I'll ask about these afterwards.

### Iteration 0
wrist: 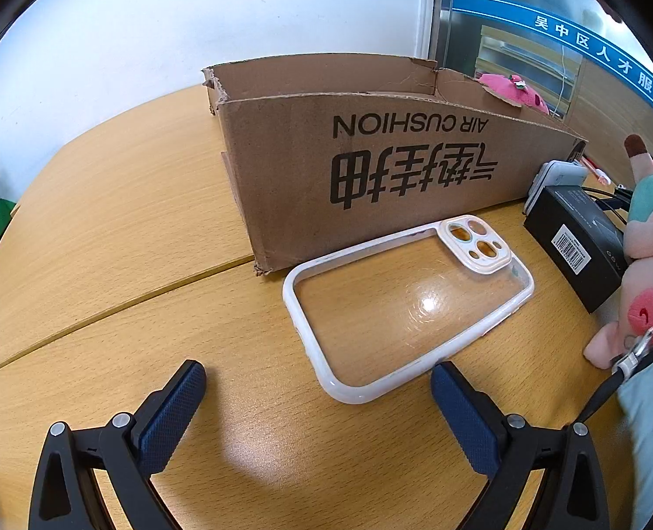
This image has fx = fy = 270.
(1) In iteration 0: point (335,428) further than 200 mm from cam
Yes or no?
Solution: No

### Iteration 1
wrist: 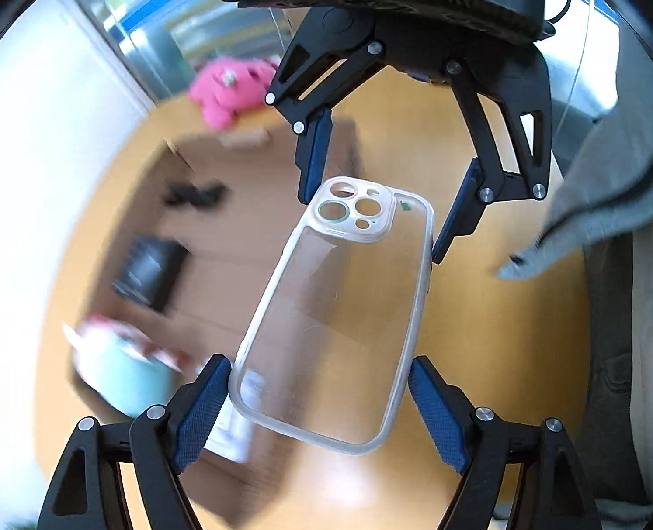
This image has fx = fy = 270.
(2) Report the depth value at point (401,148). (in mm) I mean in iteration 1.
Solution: Estimated at 409 mm.
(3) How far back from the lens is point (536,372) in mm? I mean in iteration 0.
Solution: About 101 mm.
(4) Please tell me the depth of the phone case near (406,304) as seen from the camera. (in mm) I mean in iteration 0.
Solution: Estimated at 128 mm.
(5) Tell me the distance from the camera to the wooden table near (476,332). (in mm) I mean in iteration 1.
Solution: Somewhere near 274 mm.
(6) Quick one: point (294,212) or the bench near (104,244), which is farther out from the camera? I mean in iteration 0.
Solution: It would be the bench near (104,244).
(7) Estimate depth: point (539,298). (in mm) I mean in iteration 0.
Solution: Around 133 mm.
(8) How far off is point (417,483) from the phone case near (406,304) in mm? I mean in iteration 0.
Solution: Best guess: 85 mm.
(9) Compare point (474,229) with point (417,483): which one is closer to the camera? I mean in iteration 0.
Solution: Point (417,483) is closest.
